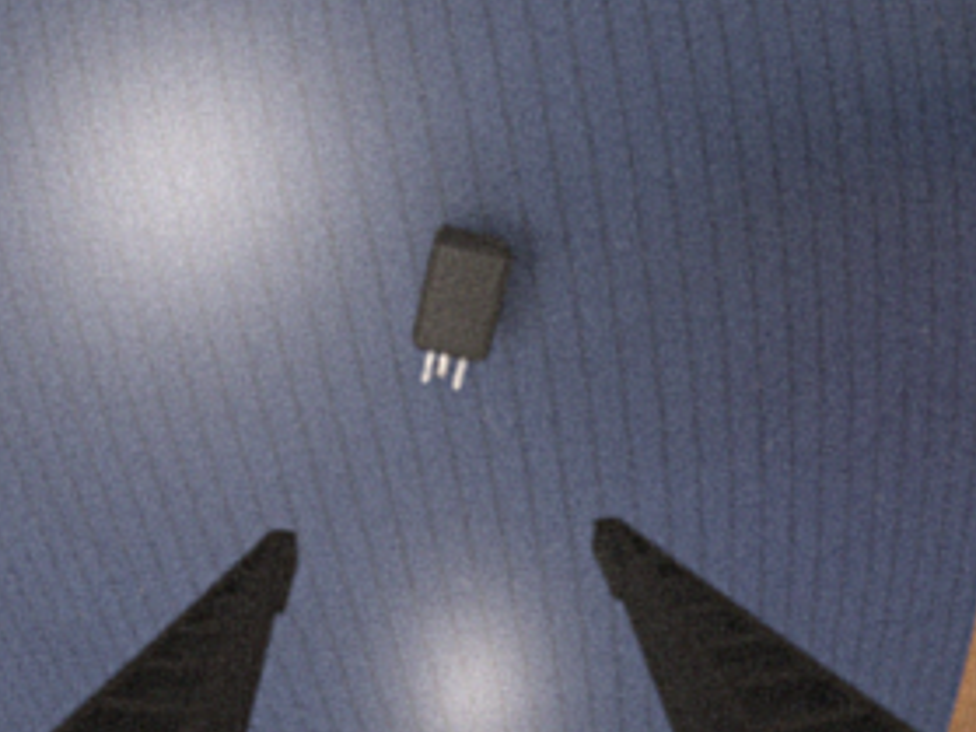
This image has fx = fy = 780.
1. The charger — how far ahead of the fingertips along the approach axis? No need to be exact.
12 cm
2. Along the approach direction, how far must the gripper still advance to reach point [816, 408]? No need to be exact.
15 cm
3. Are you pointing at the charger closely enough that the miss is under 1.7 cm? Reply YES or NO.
NO
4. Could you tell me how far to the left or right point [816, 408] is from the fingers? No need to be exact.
right 18 cm
